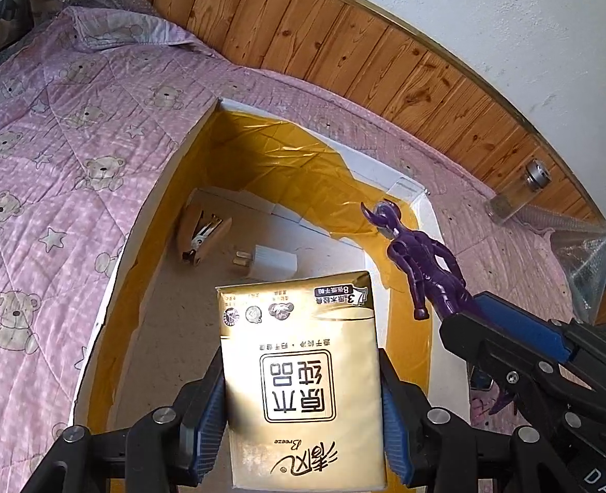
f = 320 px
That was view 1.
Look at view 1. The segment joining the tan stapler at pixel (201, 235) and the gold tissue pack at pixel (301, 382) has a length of 223 mm.
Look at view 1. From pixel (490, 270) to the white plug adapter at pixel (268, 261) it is 453 mm.
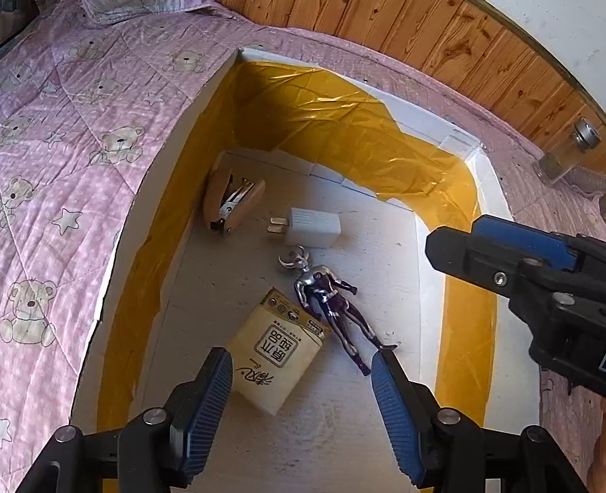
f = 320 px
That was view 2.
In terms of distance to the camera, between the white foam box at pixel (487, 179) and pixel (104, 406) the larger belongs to the white foam box at pixel (487, 179).
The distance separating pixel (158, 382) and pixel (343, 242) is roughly 199 mm.
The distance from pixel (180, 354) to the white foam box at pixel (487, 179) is 278 mm.
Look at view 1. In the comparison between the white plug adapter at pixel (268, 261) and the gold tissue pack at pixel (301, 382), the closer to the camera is the gold tissue pack.
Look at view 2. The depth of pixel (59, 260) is 207 mm.
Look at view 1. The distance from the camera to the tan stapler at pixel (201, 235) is 286 mm.
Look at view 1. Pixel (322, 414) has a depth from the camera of 88 mm.
